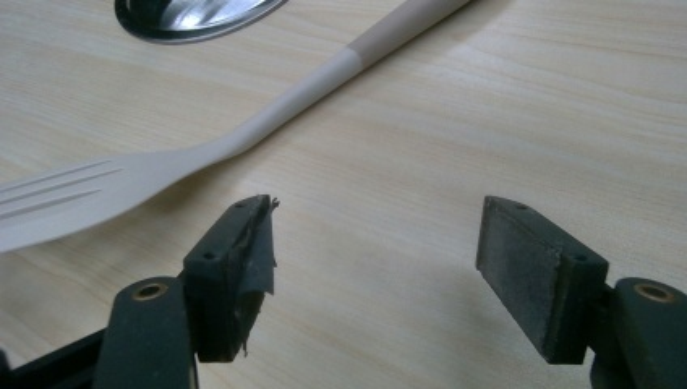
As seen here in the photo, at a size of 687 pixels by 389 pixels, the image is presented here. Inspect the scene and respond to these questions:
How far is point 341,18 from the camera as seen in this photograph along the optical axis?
0.679 feet

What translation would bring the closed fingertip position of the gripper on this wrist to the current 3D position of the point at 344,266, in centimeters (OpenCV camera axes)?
(-0.8, 2.1, 2.3)

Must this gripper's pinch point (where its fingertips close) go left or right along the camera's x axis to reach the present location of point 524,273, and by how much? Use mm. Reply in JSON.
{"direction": "right", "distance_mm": 32}

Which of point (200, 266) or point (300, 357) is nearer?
point (200, 266)

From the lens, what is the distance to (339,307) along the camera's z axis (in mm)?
129

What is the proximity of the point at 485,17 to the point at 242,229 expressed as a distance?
0.183m

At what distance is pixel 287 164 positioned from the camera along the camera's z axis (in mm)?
162

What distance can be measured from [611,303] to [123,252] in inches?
6.67

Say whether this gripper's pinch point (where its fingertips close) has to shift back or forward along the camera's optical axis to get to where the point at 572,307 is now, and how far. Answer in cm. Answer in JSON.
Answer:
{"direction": "back", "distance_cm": 4.5}

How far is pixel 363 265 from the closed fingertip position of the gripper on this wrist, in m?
0.030

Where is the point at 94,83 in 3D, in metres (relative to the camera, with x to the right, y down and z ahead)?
(-0.150, -0.067, 0.211)

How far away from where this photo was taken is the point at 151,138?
0.599 feet

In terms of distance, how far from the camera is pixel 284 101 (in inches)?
6.80

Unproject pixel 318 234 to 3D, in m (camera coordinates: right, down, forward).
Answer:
(-0.010, 0.016, 0.143)

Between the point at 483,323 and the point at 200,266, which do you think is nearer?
the point at 200,266

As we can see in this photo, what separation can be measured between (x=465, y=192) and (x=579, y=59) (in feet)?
0.305

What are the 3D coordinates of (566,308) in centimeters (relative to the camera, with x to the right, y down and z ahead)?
(4.3, 2.2, 6.7)

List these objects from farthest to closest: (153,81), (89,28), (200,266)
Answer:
(89,28), (153,81), (200,266)

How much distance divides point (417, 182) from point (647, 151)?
0.301ft

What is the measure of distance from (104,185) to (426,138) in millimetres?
154

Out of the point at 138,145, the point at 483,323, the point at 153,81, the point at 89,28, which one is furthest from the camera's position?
the point at 89,28

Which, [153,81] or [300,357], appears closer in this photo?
[300,357]

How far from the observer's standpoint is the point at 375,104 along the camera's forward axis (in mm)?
172

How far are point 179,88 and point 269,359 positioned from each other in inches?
6.10

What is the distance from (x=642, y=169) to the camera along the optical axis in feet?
0.448

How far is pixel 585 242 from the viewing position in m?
0.127

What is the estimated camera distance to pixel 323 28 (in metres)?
0.205
